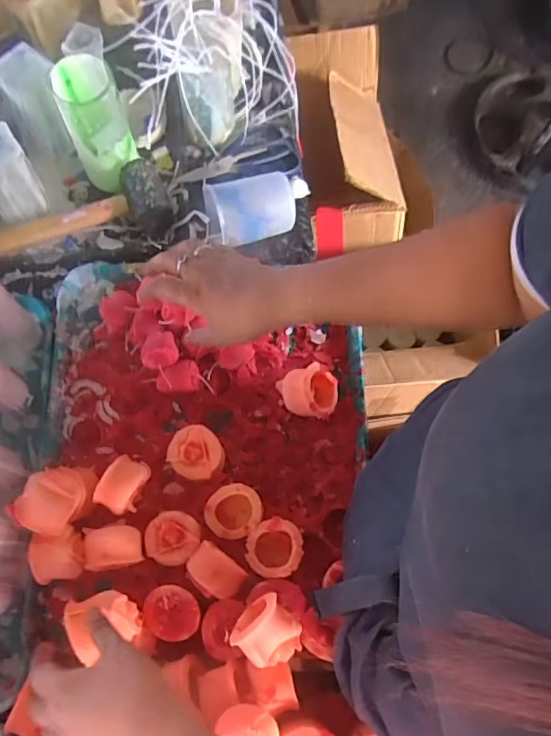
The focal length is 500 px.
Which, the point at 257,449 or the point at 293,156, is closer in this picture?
the point at 257,449

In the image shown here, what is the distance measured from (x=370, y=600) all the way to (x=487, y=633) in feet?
0.54

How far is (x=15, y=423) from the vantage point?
1.766 ft

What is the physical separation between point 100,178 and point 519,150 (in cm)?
137.0

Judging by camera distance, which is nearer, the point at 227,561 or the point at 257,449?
the point at 227,561

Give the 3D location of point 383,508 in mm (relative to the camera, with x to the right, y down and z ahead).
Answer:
(82, 109, 370)

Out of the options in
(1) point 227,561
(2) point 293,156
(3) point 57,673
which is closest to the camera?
(3) point 57,673

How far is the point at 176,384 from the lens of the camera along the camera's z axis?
53.0cm

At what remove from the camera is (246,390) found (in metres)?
0.56

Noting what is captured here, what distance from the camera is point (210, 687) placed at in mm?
389

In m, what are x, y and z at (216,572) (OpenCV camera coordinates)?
(-0.055, 0.190, 0.434)

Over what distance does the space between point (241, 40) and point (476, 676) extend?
0.67 m

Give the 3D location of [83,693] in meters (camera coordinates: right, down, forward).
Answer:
(-0.128, 0.216, 0.297)

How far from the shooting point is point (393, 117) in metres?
1.68

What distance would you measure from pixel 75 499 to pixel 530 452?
394mm

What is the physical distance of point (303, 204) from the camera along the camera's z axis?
26.58 inches

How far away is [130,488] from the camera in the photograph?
47.3 centimetres

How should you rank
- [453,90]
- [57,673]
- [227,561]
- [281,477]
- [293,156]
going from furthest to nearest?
[453,90]
[293,156]
[281,477]
[227,561]
[57,673]

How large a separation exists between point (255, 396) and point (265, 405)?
0.02m

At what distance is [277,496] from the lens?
51.7 centimetres

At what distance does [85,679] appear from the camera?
0.30m

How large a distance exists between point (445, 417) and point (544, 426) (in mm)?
61

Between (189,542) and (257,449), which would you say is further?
(257,449)
